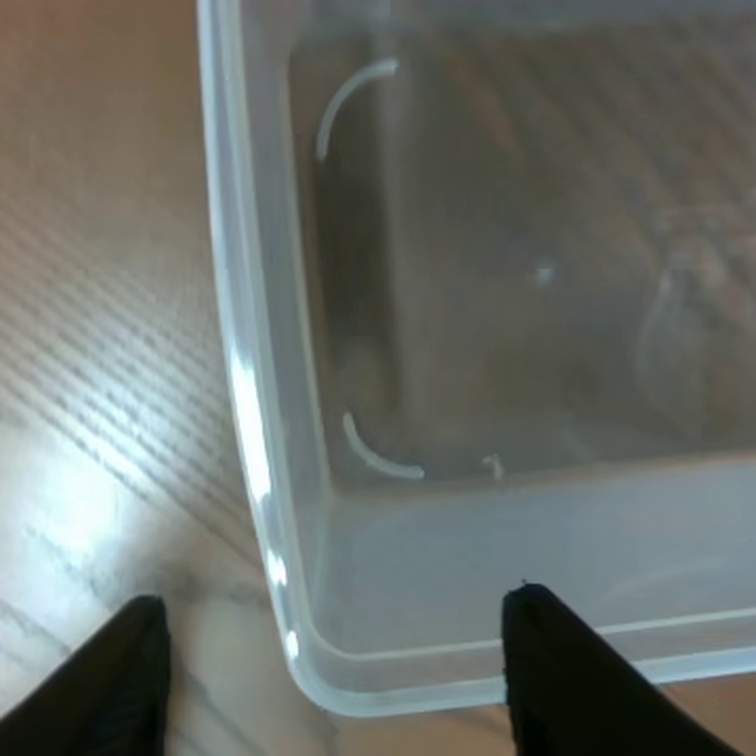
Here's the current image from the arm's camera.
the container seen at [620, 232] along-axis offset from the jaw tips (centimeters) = 17
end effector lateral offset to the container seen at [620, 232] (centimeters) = right 9
